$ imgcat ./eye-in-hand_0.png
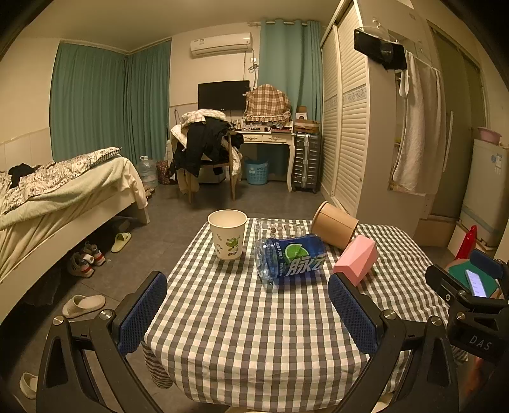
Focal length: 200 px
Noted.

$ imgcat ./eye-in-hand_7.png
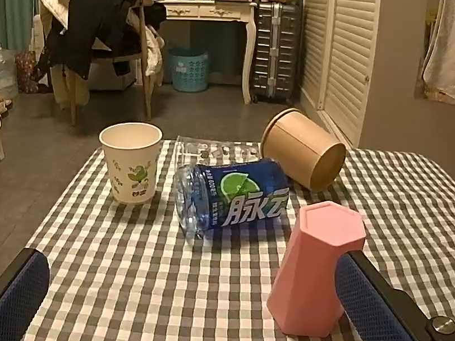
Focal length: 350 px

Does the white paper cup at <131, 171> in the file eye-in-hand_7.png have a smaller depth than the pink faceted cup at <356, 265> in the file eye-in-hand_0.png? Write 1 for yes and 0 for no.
0
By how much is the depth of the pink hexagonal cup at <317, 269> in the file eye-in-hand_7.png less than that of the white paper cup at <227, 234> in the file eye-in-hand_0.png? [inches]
4.8 inches
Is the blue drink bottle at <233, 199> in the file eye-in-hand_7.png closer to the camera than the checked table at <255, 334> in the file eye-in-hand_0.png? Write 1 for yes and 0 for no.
0
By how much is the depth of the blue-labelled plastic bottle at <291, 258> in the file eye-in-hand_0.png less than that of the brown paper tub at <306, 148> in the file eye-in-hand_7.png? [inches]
4.3 inches
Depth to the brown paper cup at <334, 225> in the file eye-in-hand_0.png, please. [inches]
about 14.3 inches
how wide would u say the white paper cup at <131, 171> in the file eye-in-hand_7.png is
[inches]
about 2.2 inches
